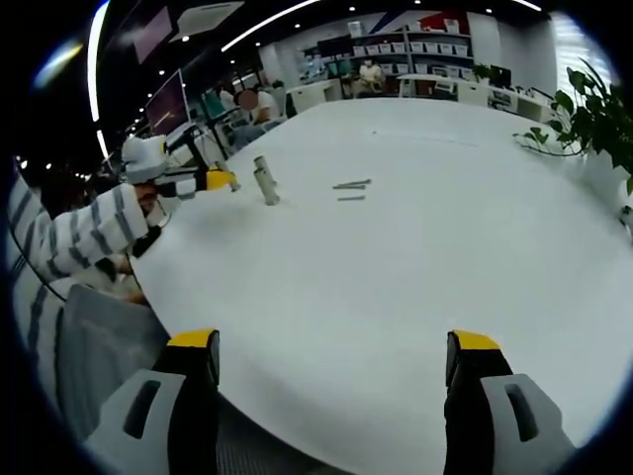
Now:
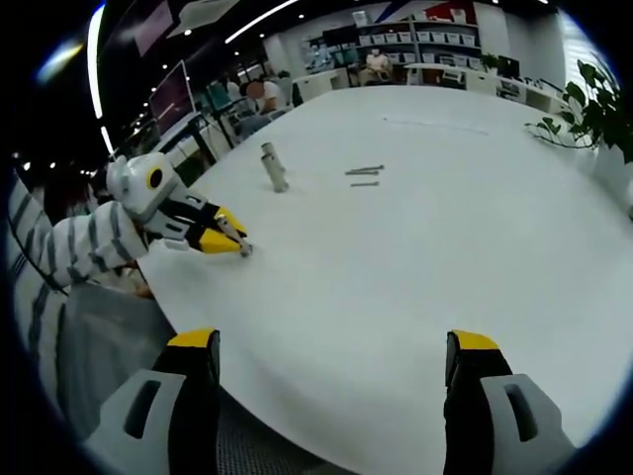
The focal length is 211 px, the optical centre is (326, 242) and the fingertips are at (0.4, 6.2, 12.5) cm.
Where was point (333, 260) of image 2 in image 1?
[321, 272]
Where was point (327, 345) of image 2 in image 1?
[319, 351]
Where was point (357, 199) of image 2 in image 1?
[345, 212]
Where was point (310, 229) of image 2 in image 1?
[299, 241]
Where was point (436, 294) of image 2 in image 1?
[425, 302]
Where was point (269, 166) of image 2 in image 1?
[261, 180]
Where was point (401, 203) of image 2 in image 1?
[386, 216]
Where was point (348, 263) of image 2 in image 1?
[335, 274]
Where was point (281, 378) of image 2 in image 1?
[279, 381]
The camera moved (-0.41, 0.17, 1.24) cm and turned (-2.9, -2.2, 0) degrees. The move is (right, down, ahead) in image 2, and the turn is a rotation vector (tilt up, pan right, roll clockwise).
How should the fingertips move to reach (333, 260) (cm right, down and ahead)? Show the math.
Same point in image 1: (321, 272)
Lens distortion: small
With the camera's turn undone = (321, 272) rotated by (2.9, 2.2, 0) degrees = (329, 261)
Shift in x = 329 − 333 = -4 px, too small to triangulate
Estimated depth ≈ 21.4 cm
Right of the camera = (x − centre x) × depth ÷ focal length = (333 − 326) × 21.4 ÷ 211 = 0.7 cm
Down from the camera = (y − centre y) × depth ÷ focal length = (260 − 242) × 21.4 ÷ 211 = 1.8 cm
Offset = (right, down, depth) − fingertips = (0.7, 1.8, 21.4) − (0.4, 6.2, 12.5) = (0.3, -4.4, 8.9) cm
If I closed now, would that point be between the fingertips? no
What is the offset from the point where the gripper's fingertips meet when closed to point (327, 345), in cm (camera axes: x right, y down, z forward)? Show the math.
Same point in image 1: (319, 351)
Lens distortion: small
With the camera's turn undone = (319, 351) rotated by (2.9, 2.2, 0) degrees = (327, 338)
Shift in y = 338 − 345 = -7 px, too small to triangulate
Estimated depth ≈ 15.9 cm
Right of the camera ≈ 0.1 cm
Down from the camera ≈ 8.6 cm
Offset = (right, down, depth) − fingertips = (0.1, 8.6, 15.9) − (0.4, 6.2, 12.5) = (-0.3, 2.4, 3.4) cm
If I closed now, would that point be between the fingertips? no
